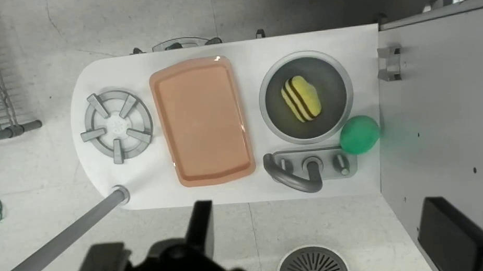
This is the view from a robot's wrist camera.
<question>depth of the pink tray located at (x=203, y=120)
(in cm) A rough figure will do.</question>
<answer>70 cm</answer>
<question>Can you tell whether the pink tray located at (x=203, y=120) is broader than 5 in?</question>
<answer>yes</answer>
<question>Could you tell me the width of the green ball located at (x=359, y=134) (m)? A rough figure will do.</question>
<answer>0.06 m</answer>
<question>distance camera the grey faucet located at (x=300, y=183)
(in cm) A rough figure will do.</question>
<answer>57 cm</answer>
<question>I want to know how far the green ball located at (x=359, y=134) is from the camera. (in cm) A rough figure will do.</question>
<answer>65 cm</answer>
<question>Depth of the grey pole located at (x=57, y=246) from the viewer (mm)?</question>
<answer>569 mm</answer>
